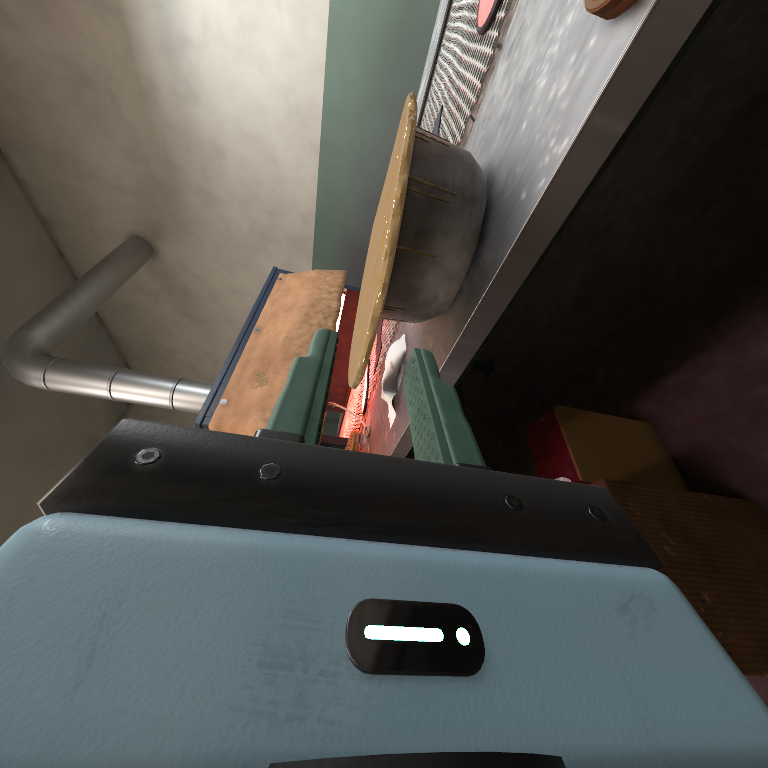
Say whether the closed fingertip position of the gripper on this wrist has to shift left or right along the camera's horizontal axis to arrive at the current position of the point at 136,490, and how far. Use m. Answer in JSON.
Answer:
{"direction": "left", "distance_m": 0.033}

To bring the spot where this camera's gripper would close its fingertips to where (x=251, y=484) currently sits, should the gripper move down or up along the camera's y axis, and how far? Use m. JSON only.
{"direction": "down", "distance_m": 0.031}

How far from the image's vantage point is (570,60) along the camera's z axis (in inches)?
7.30

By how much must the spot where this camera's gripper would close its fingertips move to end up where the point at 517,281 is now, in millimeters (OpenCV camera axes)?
(108, -65, 84)

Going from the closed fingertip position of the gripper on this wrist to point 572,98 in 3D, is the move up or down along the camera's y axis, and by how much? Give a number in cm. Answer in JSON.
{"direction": "up", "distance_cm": 15.0}

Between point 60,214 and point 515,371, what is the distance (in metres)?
2.825

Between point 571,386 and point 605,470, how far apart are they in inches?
20.56

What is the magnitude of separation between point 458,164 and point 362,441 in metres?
0.658

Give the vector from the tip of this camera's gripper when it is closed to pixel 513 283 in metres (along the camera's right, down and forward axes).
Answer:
(0.106, -0.064, 0.085)

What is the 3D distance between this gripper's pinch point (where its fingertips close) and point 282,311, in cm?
111.0

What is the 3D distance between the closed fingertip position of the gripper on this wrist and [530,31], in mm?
315

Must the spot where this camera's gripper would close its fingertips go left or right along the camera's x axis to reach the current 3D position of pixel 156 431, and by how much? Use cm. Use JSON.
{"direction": "left", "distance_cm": 3.8}

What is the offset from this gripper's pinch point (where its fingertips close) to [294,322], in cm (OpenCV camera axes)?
(-31.3, -20.6, 94.3)

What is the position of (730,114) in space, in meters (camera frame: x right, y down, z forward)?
(0.889, -0.691, 0.788)

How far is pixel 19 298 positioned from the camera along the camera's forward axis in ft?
6.092

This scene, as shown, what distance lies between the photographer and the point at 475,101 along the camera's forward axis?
15.55 inches

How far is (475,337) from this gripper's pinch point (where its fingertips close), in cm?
15.9

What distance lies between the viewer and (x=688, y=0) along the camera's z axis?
131 millimetres

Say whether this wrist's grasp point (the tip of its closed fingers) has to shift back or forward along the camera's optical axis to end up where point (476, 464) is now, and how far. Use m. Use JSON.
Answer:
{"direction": "back", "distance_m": 0.061}

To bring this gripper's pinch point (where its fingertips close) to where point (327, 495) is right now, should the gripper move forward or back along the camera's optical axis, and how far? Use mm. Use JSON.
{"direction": "back", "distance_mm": 96}
